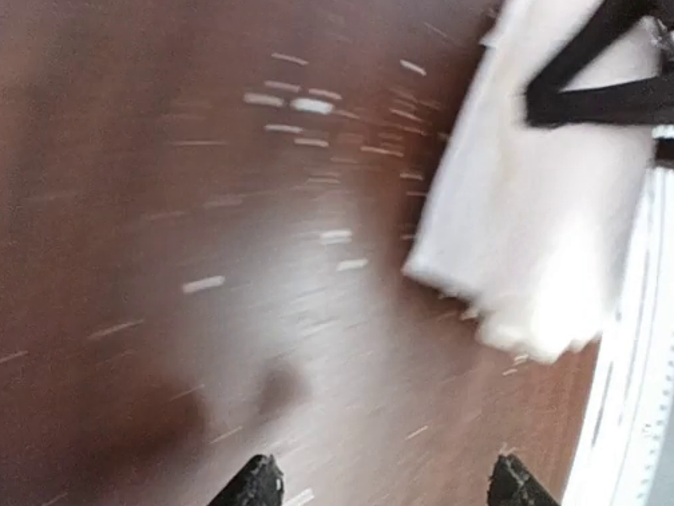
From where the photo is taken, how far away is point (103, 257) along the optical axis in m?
0.105

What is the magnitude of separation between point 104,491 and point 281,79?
128mm

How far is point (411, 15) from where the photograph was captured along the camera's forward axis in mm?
153

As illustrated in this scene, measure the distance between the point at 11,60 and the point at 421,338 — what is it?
0.153m

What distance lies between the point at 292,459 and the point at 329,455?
0.041 ft

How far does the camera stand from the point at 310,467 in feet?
0.424

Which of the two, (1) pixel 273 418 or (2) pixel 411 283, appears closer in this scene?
(1) pixel 273 418

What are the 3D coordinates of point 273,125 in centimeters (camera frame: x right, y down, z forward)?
(-1.9, -3.7, 12.7)

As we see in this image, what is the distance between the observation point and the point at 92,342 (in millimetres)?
103

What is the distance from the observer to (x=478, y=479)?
16.3cm

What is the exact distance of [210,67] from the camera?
0.118m

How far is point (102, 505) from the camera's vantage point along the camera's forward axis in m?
0.099

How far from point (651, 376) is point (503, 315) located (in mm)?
196

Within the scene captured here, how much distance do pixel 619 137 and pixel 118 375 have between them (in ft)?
0.527

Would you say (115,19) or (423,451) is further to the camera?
(423,451)

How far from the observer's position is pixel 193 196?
116 millimetres

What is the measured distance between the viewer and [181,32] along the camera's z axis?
0.374 feet

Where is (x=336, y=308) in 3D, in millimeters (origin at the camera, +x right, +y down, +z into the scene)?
(0, 17, 135)

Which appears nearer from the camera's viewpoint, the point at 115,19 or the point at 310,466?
the point at 115,19

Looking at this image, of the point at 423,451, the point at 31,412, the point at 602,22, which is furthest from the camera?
the point at 423,451

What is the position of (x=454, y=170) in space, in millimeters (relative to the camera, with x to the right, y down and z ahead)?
(40, -28, 148)

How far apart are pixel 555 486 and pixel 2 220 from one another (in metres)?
0.251

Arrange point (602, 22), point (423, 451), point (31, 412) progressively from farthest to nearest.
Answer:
point (423, 451)
point (602, 22)
point (31, 412)
